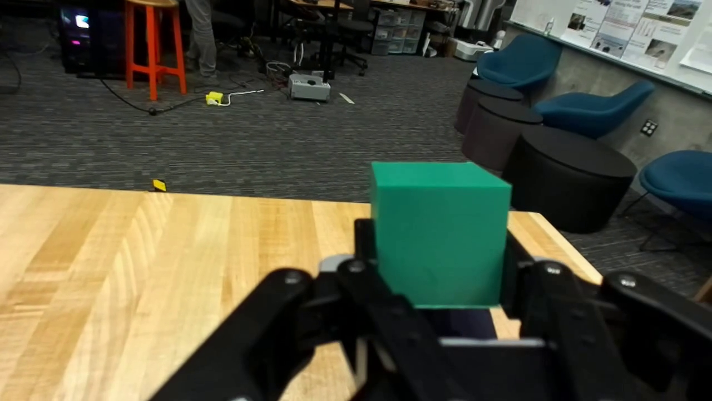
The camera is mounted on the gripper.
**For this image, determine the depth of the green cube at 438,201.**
About 13.6 centimeters

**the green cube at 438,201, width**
About 4.5 centimeters

